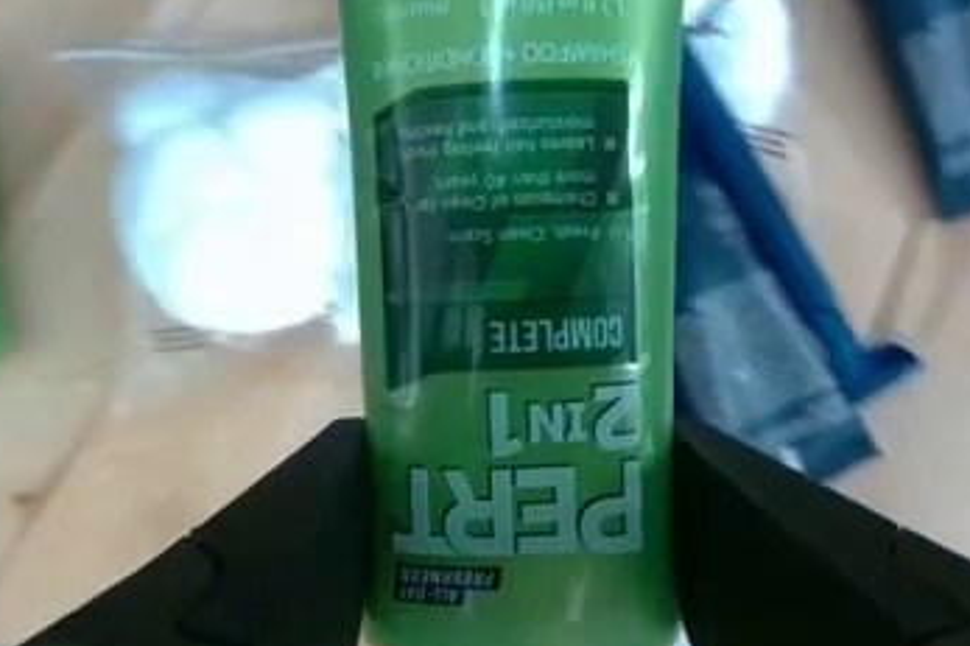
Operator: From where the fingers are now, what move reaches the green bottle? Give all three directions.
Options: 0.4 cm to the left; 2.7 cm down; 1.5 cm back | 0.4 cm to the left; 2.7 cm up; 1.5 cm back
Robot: 0.4 cm to the left; 2.7 cm up; 1.5 cm back
